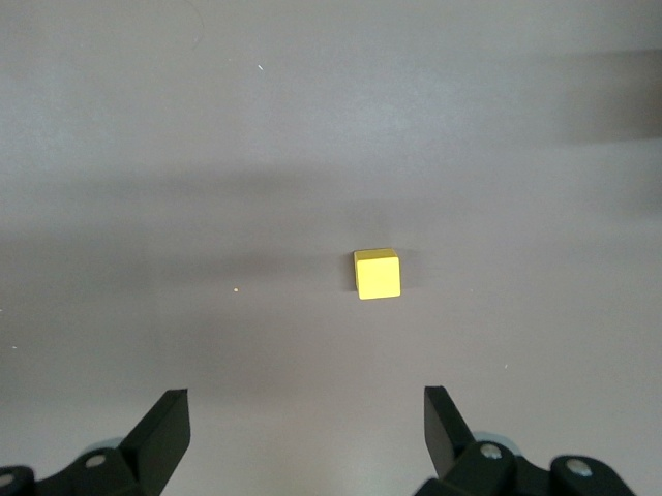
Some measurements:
gripper has to go right for the yellow block? Return a boolean. Answer: True
How far in the gripper's pointing direction does the yellow block lie beyond the fingertips? Round it. Answer: 12 inches.
